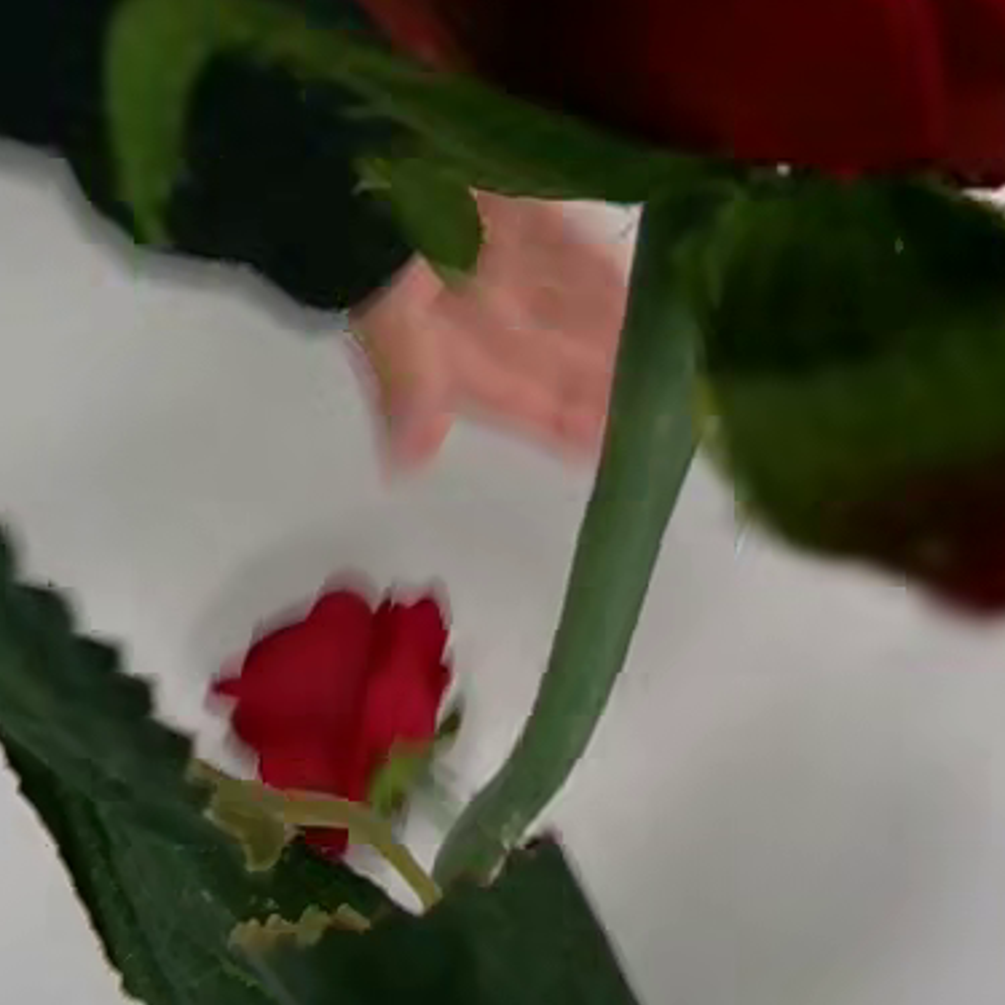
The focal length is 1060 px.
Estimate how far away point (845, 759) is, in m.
0.472
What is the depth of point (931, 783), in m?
0.487
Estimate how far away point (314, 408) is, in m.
0.435
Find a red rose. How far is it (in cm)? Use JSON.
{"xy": [333, 695], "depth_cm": 33.0}
